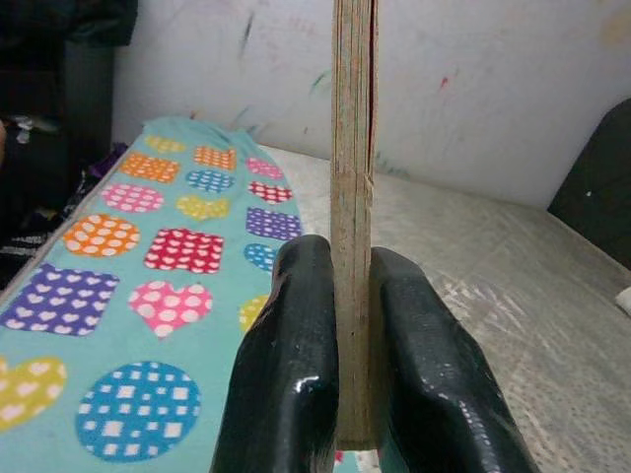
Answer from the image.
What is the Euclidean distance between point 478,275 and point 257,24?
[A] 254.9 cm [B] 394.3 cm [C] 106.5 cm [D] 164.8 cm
[C] 106.5 cm
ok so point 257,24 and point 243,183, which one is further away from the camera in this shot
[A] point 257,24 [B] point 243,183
[A] point 257,24
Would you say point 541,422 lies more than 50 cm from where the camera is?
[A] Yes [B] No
[A] Yes
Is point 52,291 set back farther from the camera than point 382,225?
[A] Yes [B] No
[B] No
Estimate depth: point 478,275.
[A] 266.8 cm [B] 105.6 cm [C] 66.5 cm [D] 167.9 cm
[B] 105.6 cm
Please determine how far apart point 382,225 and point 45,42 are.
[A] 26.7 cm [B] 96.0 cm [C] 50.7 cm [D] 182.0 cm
[B] 96.0 cm
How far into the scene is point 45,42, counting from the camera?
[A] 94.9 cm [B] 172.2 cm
[A] 94.9 cm
